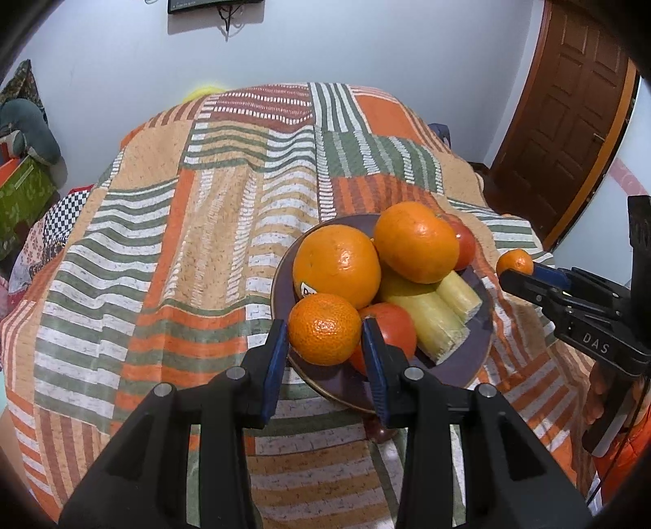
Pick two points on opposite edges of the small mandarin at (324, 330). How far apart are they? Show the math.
Real size ≈ 3.4 cm
Endpoints: (323, 365), (326, 293)
Size in the image = √((326 − 323)² + (365 − 293)²) = 72 px
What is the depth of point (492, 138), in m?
1.55
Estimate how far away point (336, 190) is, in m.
0.30
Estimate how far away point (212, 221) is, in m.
0.23
